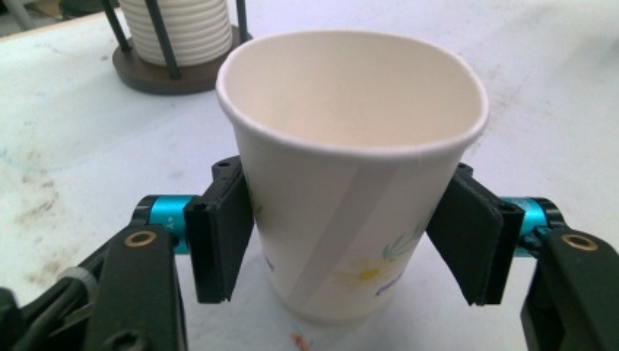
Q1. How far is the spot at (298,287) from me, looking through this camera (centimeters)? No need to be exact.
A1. 9

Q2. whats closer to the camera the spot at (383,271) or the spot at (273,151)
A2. spot at (273,151)

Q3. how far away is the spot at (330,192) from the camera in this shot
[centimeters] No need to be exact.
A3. 6

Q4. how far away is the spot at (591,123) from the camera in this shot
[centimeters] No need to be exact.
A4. 21

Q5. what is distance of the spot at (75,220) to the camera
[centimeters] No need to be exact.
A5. 15

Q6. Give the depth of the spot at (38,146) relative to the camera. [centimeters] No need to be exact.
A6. 18

